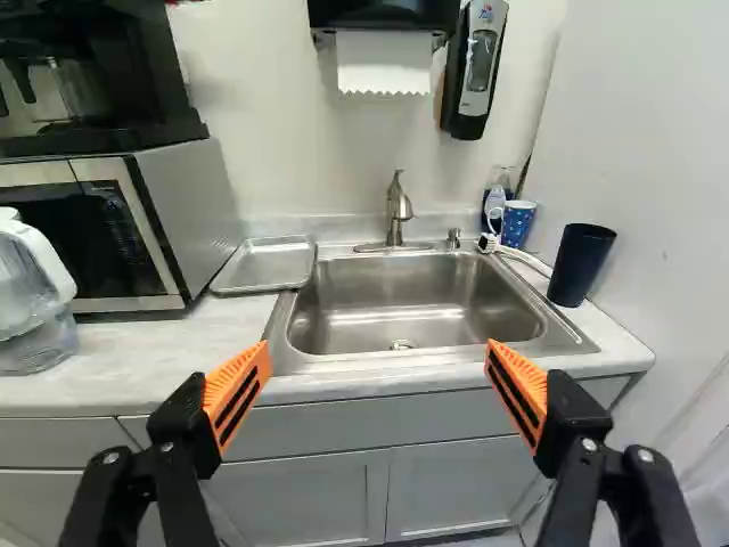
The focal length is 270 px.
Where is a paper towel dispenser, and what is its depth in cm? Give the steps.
Position in the image: (383, 17)
Opposite edges: (309, 17), (456, 17)
Apparent span = 456 − 309 = 147 px
True span ≈ 28.5 cm
Distance from the camera = focal length × true span / apparent span = 270 × 28.5 / 147 = 52.3 cm
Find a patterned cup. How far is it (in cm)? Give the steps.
Position in the image: (517, 226)
Opposite edges: (514, 248), (521, 200)
Apparent span = √((521 − 514)² + (248 − 200)²) = 49 px
True span ≈ 13.9 cm
Distance from the camera = focal length × true span / apparent span = 270 × 13.9 / 49 = 76.6 cm
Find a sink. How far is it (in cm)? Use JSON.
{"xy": [417, 302], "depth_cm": 90.7}
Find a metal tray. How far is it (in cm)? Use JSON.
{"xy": [265, 263], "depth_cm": 78.5}
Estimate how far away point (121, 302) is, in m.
0.54
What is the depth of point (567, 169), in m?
0.67
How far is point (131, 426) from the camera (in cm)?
43.1
